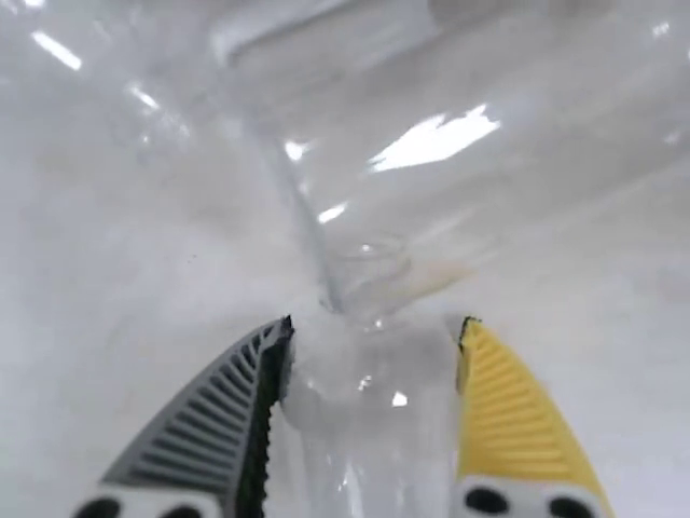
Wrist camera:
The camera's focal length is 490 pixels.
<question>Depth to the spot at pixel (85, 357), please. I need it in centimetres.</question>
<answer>The depth is 13.9 cm.</answer>
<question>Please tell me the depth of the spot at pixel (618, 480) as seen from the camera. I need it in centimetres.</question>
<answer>Around 13.8 cm.</answer>
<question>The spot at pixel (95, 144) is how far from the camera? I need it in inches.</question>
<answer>It's 4.7 in away.</answer>
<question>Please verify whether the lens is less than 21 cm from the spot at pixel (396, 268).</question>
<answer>Yep</answer>
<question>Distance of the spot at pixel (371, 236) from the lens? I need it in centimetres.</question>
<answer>The camera is 12.1 cm from the spot at pixel (371, 236).</answer>
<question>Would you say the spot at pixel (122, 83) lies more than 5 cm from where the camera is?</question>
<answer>Yep</answer>
